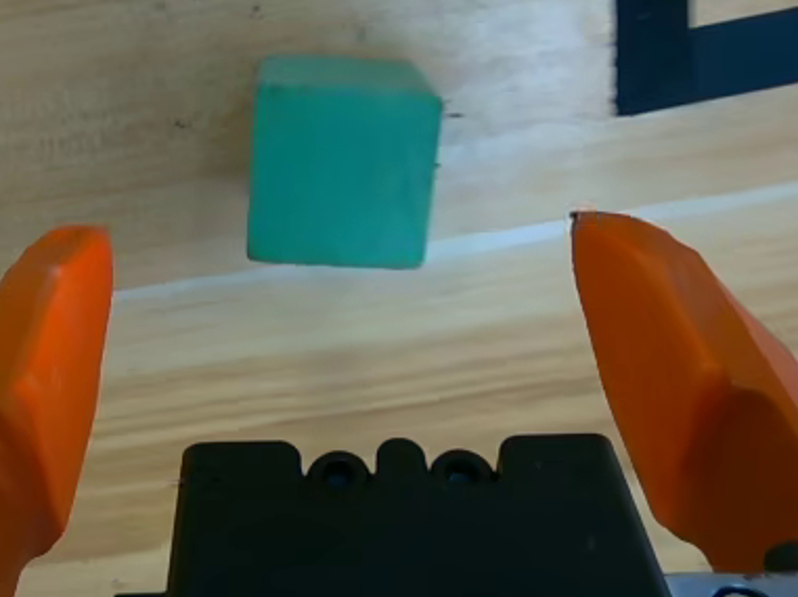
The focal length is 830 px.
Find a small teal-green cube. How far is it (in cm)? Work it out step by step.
Location: (342, 160)
Edge pixels: (251, 157), (437, 166)
Size in pixels = √((437 - 251)² + (166 - 157)²) = 186 px
Real size ≈ 4.0 cm
Depth = focal length × real size / size in pixels = 830 × 4.0 / 186 = 17.8 cm
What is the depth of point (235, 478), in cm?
7.8
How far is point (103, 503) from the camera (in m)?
0.258
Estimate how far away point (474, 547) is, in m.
0.070
